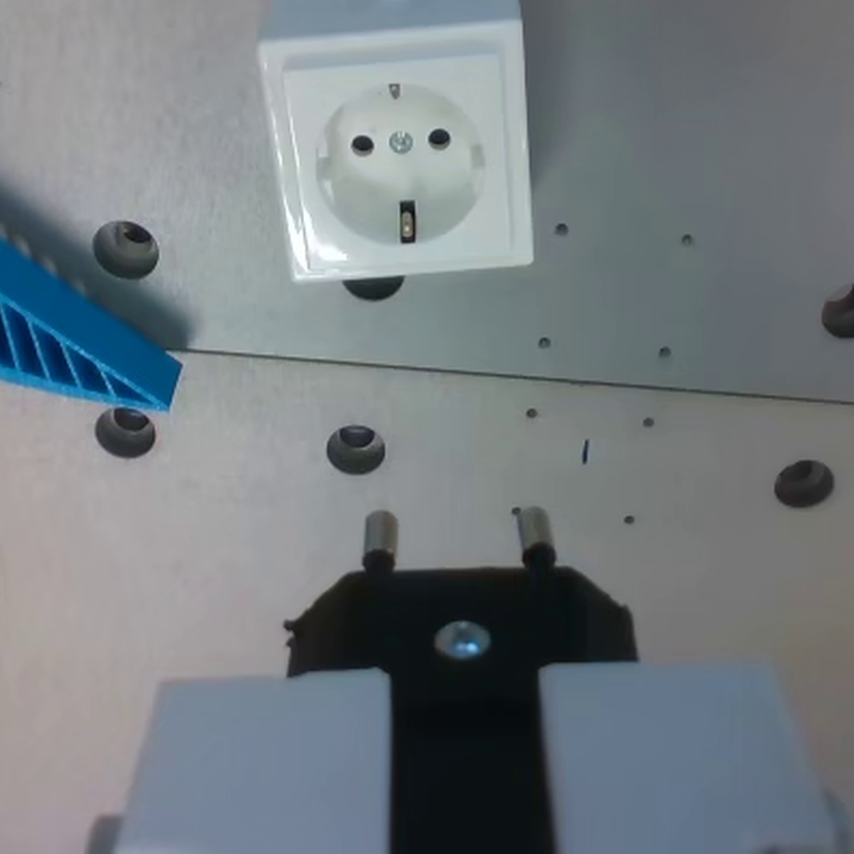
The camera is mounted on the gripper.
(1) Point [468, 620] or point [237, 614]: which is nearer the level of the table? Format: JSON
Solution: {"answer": "point [237, 614]"}
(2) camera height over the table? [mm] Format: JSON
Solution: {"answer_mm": 333}
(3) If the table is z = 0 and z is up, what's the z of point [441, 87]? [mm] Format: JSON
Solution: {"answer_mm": 50}
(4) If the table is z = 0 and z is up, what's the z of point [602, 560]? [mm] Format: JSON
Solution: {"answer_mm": 0}
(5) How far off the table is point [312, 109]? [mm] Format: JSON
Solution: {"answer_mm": 52}
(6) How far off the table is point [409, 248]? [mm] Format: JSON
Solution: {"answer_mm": 50}
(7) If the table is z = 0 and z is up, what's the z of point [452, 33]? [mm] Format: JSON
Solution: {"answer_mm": 46}
